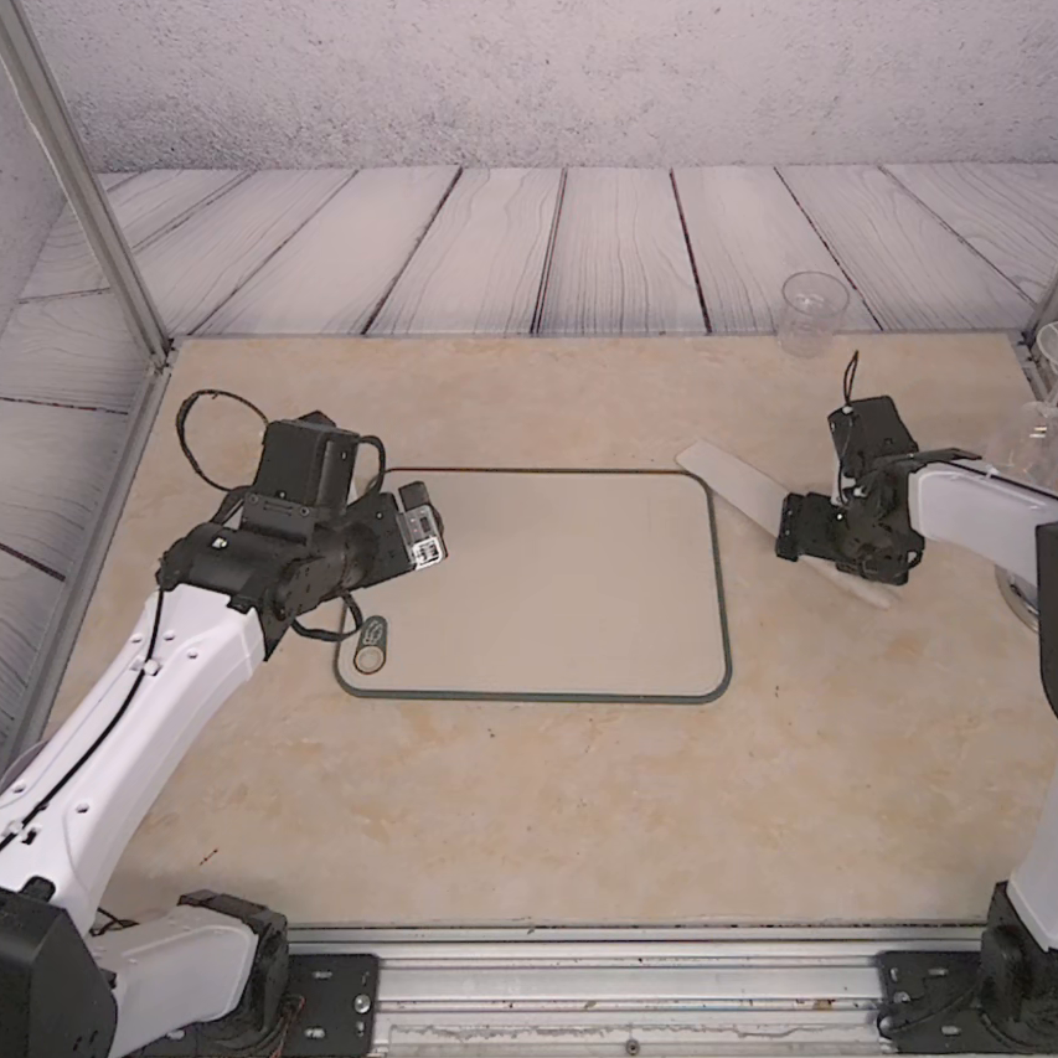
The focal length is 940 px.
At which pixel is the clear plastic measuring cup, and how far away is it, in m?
(814, 300), 1.221 m
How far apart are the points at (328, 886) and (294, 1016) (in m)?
0.10
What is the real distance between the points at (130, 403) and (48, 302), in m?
0.23
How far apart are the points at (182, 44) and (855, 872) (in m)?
1.03
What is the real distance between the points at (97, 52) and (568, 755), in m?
0.85
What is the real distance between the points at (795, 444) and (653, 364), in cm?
21.4
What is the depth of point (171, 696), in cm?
49.1
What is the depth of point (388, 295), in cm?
122.2
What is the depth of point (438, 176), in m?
1.09
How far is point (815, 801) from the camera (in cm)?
85.8
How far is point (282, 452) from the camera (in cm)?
62.7
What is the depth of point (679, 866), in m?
0.82
